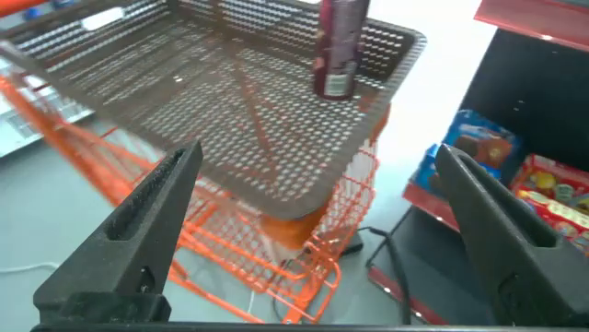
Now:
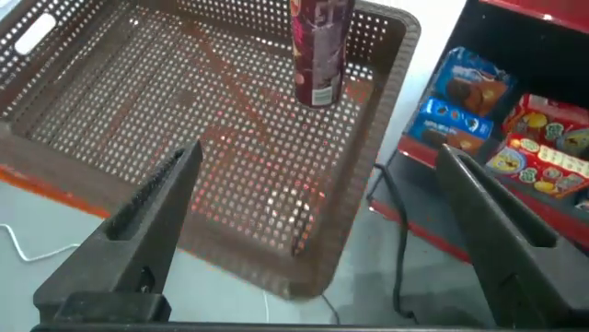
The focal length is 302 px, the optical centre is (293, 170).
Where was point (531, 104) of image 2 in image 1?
[537, 163]
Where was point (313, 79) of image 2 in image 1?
[330, 61]
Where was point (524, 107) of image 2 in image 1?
[530, 165]
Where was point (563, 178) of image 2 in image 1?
[578, 236]
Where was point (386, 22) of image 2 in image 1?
[400, 37]
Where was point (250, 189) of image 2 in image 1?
[254, 150]
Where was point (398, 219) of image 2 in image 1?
[399, 293]
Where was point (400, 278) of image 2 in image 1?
out of view
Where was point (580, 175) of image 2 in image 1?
out of view
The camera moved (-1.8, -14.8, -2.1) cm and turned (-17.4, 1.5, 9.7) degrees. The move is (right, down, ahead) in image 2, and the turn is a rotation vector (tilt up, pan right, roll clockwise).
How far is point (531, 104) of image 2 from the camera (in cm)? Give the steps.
Same point in image 1: (537, 163)
Lens distortion: small
Without the rotation = (537, 163) rotated by (17.4, -1.5, -9.7) degrees = (529, 25)
Parallax in y = 25 - 104 = -79 px
Pixels from centre = 25 - 170 = -145 px
Depth = (focal length · move down - pixels from centre · move ahead) / parallax = (302 · (-14.8) - (-145) · (-2.1)) / (-79) = (-4469.6 - 304.5) / (-79) = -4774.1 / (-79) = 60.4 cm
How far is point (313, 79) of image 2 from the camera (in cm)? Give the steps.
Same point in image 1: (330, 61)
Lens distortion: small
Without the rotation = (330, 61) rotated by (17.4, -1.5, -9.7) degrees = (297, -64)
Parallax in y = -64 - 79 = -143 px
Pixels from centre = -64 - 170 = -234 px
Depth = (focal length · move down - pixels from centre · move ahead) / parallax = (302 · (-14.8) - (-234) · (-2.1)) / (-143) = (-4469.6 - 491.4) / (-143) = -4961 / (-143) = 34.7 cm
